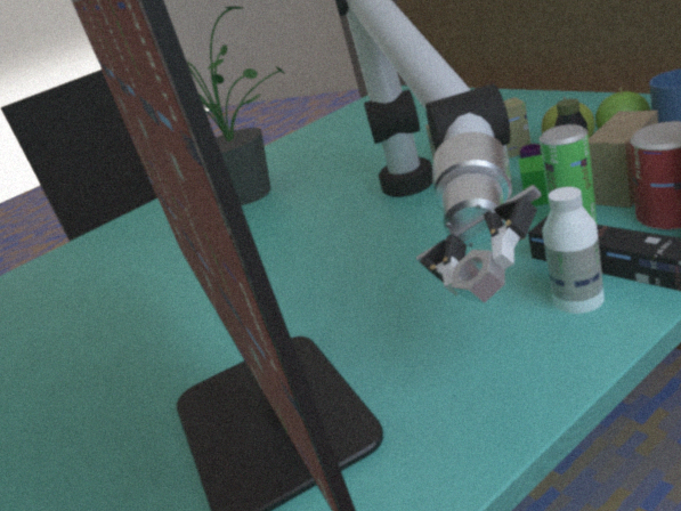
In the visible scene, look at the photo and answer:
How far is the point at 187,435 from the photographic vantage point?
0.65 m

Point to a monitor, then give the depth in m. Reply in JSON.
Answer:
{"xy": [228, 400], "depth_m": 0.685}

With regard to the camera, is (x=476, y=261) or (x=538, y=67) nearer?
(x=476, y=261)

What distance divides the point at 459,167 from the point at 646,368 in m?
0.26

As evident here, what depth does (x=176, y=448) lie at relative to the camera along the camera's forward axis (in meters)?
0.66

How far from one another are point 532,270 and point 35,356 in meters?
0.69

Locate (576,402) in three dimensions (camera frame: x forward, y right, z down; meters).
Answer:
(0.568, 0.207, 0.129)

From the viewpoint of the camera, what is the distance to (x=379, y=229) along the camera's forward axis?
0.96 m

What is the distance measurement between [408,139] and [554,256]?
0.43m

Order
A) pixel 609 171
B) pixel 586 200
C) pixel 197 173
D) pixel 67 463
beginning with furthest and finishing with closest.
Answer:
1. pixel 609 171
2. pixel 586 200
3. pixel 67 463
4. pixel 197 173

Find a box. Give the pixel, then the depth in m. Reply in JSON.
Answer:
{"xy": [616, 157], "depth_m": 0.800}

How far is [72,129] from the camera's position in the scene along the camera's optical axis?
1724 millimetres

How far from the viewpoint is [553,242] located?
642 mm

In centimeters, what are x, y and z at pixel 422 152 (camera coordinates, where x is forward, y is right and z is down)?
(119.7, 15.5, -19.4)

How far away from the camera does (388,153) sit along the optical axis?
1.03 metres

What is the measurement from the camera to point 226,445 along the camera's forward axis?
2.050ft

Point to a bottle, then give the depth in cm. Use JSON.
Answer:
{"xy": [573, 253], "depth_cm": 63.7}

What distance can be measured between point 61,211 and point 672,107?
4.984ft

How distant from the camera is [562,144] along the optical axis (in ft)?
2.40

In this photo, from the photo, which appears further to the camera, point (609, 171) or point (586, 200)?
point (609, 171)
